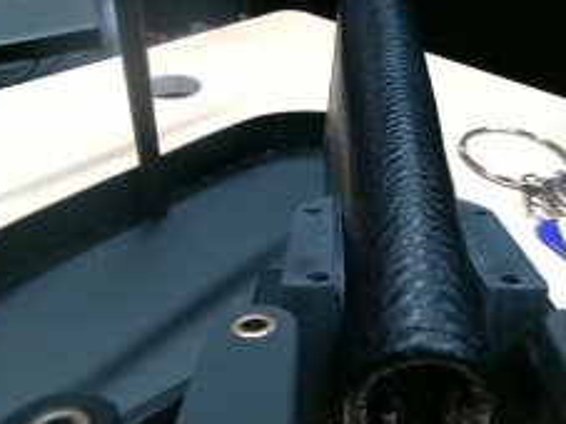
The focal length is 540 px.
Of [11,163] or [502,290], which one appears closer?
[502,290]

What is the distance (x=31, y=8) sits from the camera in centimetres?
165.3

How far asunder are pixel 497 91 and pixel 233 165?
0.28 metres

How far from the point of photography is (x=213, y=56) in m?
0.54

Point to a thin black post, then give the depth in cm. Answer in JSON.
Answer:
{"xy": [135, 73], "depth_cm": 27.4}

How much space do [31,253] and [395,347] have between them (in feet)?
0.85

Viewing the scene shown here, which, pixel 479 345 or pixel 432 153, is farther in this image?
pixel 432 153

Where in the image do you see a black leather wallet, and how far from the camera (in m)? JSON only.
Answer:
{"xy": [395, 185], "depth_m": 0.091}

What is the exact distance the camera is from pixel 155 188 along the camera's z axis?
1.034ft

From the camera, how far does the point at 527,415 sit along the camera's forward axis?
0.07 meters

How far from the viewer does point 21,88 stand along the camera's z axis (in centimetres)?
46.4

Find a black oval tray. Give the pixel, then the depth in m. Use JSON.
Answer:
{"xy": [93, 313], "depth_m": 0.269}

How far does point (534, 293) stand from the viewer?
7.5 centimetres

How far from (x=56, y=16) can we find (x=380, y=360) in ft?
6.14

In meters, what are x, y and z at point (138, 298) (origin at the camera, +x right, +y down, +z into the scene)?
(-0.071, 0.043, 0.278)

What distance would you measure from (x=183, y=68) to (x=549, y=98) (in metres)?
0.35

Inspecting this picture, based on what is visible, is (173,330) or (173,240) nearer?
(173,330)

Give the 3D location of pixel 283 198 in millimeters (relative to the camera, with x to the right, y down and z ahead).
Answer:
(1, -9, 347)

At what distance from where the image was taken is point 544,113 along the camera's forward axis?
0.46m

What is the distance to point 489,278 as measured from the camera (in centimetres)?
7.8
